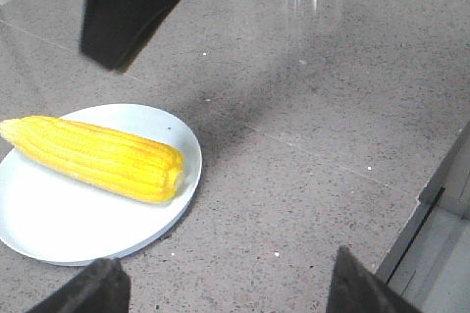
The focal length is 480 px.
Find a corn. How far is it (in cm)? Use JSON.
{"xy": [132, 166], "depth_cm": 38.0}
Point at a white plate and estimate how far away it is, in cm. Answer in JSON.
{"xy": [54, 218], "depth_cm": 40.7}
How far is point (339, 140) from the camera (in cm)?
44.1
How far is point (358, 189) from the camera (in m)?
0.40
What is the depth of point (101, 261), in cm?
11.0
